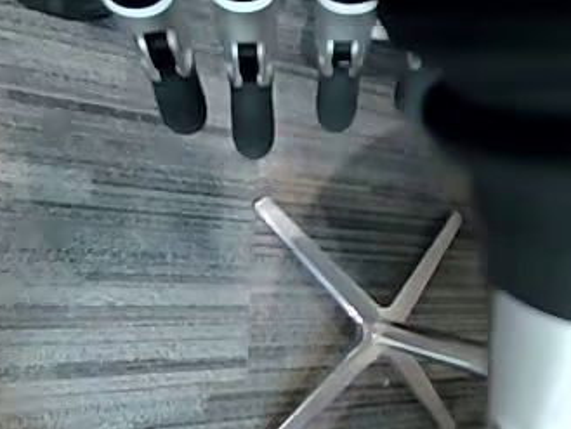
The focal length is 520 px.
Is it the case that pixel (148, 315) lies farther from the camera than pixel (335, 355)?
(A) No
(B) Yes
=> A
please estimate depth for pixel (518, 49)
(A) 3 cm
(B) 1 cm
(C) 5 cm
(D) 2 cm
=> C
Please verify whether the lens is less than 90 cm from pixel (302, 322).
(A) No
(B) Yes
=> B
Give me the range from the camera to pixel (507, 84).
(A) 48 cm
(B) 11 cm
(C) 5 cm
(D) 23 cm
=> C
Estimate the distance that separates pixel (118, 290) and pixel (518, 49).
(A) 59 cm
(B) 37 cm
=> A
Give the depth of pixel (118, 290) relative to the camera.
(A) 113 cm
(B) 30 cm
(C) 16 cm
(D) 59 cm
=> D
